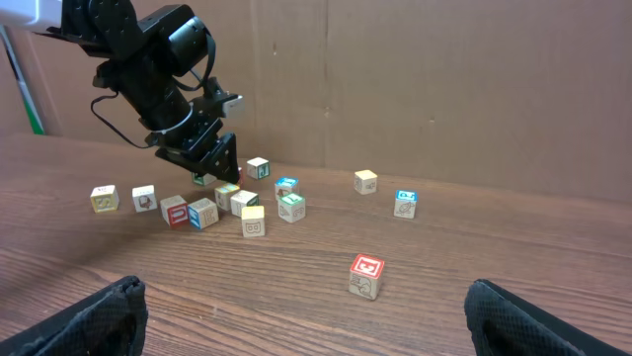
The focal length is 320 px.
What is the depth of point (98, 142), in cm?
79.8
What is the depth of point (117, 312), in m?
0.079
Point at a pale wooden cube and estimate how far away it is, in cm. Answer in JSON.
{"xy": [367, 267], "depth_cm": 33.5}
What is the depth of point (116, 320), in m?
0.078
